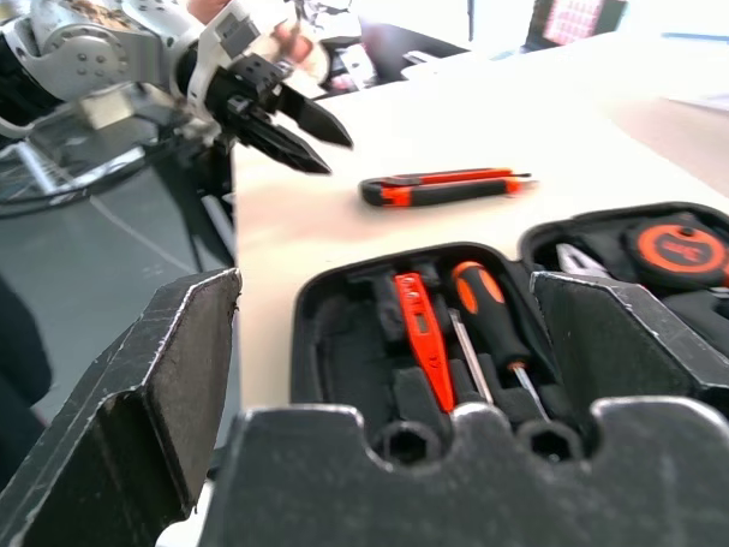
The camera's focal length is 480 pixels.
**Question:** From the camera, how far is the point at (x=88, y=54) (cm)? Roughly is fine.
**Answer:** 33 centimetres

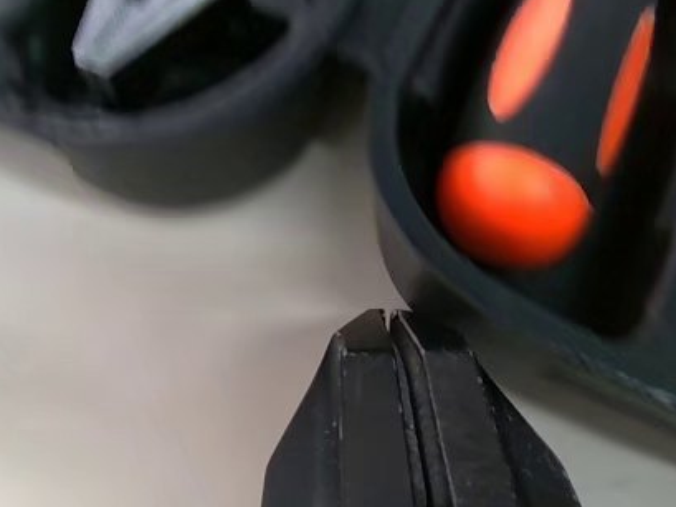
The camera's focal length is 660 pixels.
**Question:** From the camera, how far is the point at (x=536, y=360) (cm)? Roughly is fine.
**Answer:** 8 centimetres

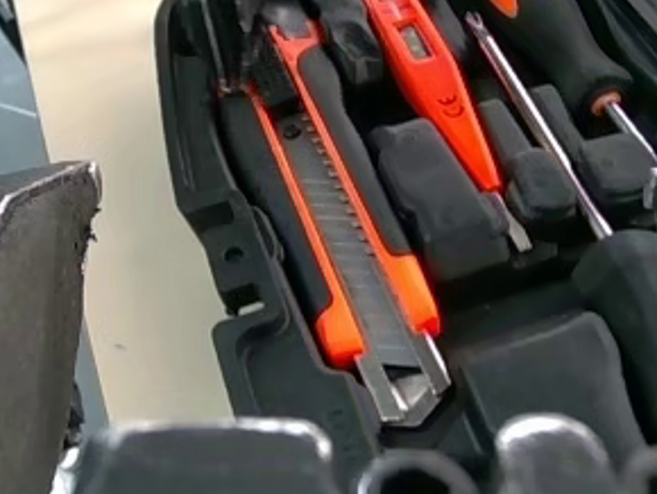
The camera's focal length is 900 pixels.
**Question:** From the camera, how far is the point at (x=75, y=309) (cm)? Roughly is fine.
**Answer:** 9 centimetres

